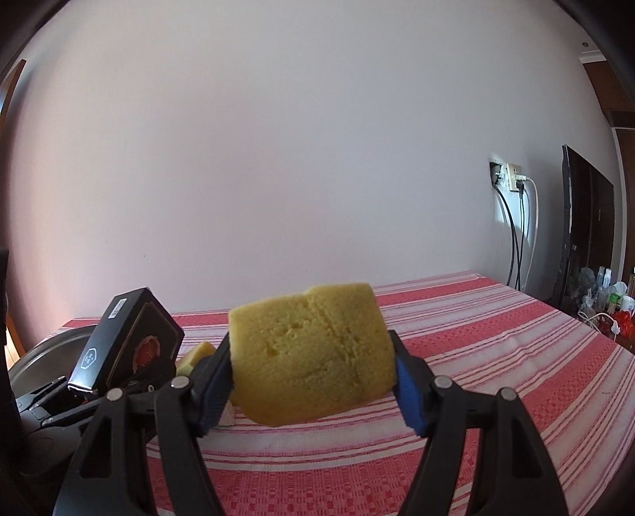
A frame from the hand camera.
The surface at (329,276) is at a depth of 48.7 centimetres.
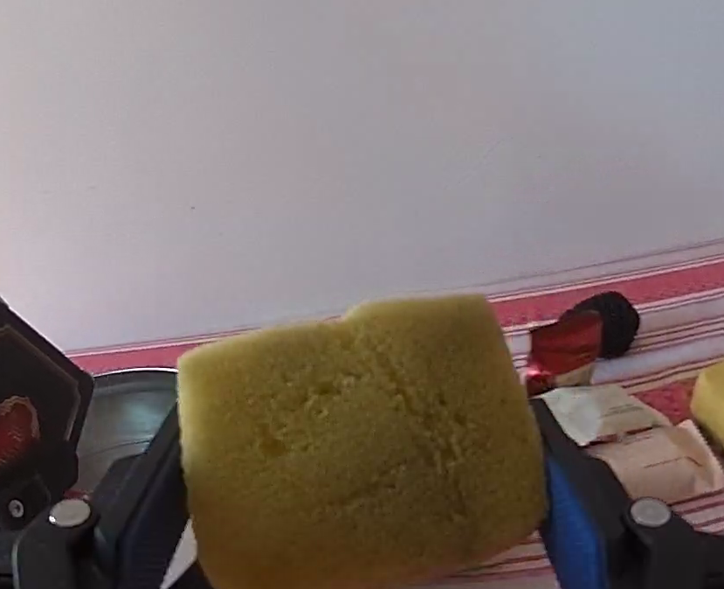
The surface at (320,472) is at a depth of 8.1 centimetres.
